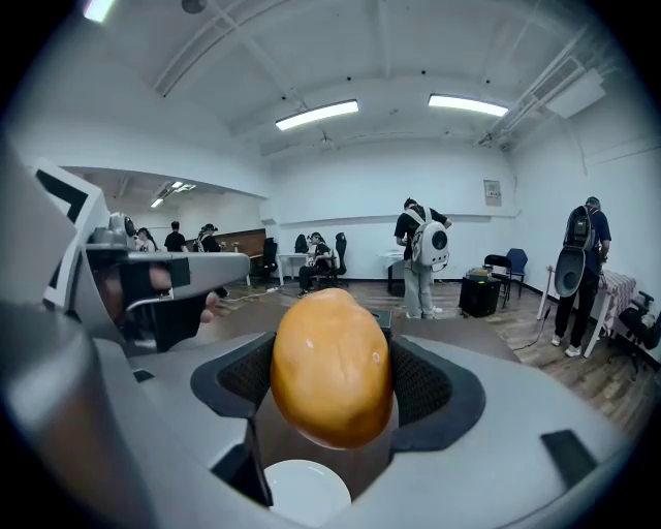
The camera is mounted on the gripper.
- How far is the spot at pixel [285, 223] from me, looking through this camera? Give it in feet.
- 13.9 feet
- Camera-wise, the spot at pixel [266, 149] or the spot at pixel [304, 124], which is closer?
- the spot at pixel [304, 124]
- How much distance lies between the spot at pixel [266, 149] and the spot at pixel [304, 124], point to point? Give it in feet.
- 4.5 feet
